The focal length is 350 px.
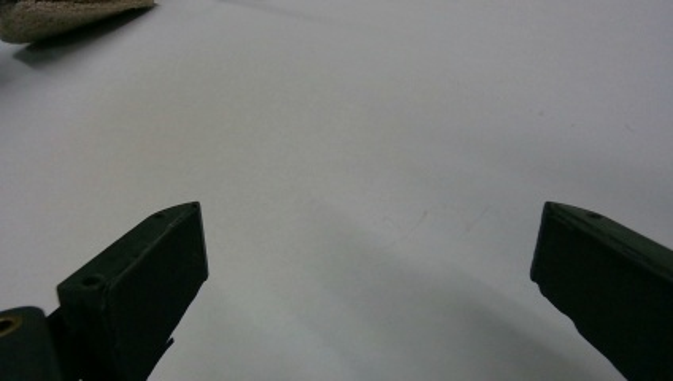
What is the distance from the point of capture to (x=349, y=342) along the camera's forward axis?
126 mm

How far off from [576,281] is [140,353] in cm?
9.3

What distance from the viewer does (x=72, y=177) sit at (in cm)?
22.2

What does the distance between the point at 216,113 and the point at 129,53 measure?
16.1 centimetres

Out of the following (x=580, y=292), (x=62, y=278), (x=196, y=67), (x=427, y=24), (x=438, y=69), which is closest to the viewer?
(x=580, y=292)

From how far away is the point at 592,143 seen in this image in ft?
0.499

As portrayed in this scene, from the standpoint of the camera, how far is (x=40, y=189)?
0.725 ft

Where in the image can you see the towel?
(62,16)

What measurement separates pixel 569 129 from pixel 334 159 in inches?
4.43

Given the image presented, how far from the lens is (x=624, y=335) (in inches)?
2.66

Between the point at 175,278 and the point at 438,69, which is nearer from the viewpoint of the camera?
the point at 175,278

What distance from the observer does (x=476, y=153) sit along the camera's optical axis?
163 mm

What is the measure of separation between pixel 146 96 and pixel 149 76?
0.090 ft

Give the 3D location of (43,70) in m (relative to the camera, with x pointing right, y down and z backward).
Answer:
(-0.284, -0.118, -0.334)

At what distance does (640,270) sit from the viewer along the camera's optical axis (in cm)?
6.3

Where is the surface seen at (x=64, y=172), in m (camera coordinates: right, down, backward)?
(-0.180, -0.013, -0.227)

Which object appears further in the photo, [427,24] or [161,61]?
[161,61]

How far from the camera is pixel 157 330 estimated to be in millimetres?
70
